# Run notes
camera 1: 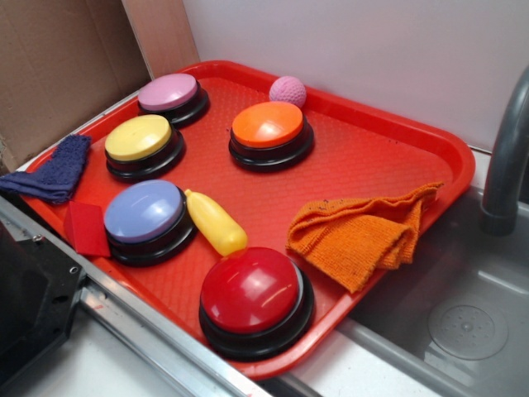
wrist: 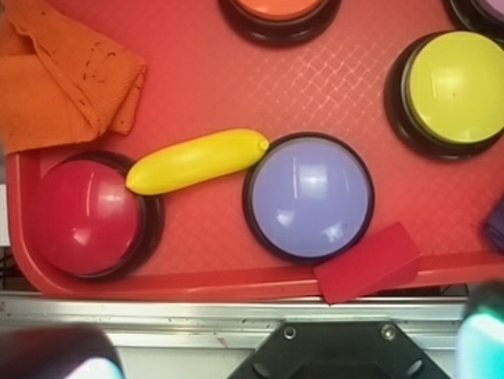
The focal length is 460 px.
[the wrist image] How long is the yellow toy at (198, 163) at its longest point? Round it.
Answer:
About 9cm.
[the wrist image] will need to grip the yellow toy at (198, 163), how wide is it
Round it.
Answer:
Somewhere near 3cm.
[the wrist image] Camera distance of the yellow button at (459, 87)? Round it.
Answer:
28cm, roughly.
